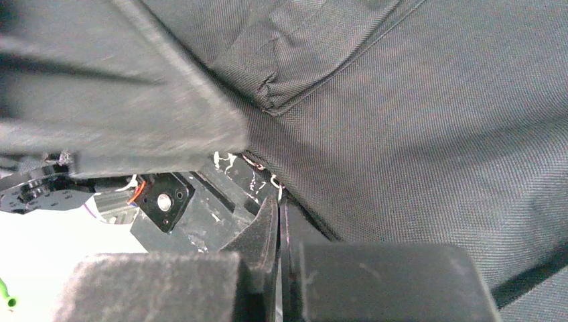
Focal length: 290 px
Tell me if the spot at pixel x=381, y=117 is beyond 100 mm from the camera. yes
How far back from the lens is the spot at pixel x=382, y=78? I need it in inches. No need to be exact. Looks like 9 in.
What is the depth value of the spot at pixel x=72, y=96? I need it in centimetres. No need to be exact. It's 8 cm away.
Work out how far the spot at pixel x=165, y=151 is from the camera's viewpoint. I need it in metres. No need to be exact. 0.10 m from the camera.
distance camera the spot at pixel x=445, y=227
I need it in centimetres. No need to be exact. 21 cm or so.
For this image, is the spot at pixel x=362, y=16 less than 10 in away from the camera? yes
